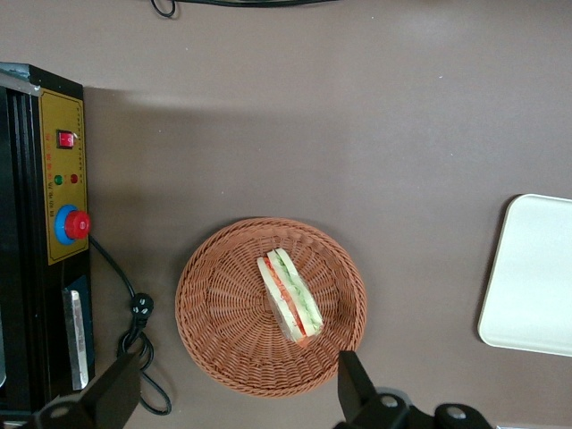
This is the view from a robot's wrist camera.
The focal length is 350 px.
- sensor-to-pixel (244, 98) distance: 540 mm
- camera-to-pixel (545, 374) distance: 608 mm
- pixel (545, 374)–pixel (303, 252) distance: 484 mm
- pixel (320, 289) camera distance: 566 mm
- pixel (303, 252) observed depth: 558 mm
